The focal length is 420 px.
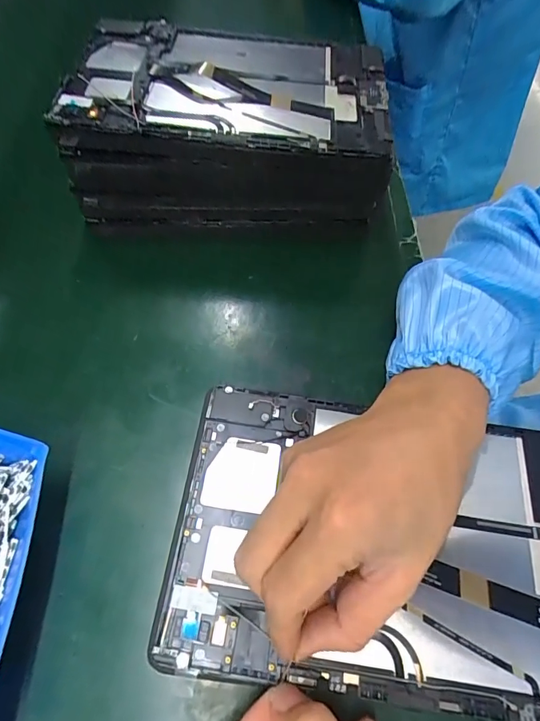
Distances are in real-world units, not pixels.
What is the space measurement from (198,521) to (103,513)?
6.6 cm

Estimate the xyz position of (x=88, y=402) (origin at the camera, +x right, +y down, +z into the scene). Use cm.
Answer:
(-12.7, 2.9, 29.7)

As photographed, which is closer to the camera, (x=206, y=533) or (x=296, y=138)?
(x=206, y=533)

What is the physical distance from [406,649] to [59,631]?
0.596 feet

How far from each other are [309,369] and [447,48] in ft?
2.01

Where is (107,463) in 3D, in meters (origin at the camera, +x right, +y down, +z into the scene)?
(-0.106, 0.067, 0.277)

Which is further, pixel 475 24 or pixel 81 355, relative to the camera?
pixel 475 24

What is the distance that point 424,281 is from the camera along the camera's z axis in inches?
10.65

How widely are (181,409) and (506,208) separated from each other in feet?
0.90

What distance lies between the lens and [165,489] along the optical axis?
0.27m

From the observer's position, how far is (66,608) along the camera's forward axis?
0.765ft

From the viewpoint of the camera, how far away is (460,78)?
71.2cm

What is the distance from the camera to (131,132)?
291mm

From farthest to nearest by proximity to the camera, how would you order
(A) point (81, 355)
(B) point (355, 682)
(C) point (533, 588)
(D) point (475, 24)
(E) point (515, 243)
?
1. (D) point (475, 24)
2. (A) point (81, 355)
3. (E) point (515, 243)
4. (C) point (533, 588)
5. (B) point (355, 682)

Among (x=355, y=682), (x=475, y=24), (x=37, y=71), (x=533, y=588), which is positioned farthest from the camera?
(x=475, y=24)

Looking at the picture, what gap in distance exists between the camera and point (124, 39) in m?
0.35

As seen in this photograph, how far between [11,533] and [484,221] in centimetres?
36.6

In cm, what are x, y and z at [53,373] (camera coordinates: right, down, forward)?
(-15.8, 0.9, 31.0)

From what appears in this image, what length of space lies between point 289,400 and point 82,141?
0.760 feet

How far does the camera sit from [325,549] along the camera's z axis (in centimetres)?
16.4

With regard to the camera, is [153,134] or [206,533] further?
[153,134]

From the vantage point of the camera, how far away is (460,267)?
0.26 metres

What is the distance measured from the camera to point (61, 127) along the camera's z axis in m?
0.29
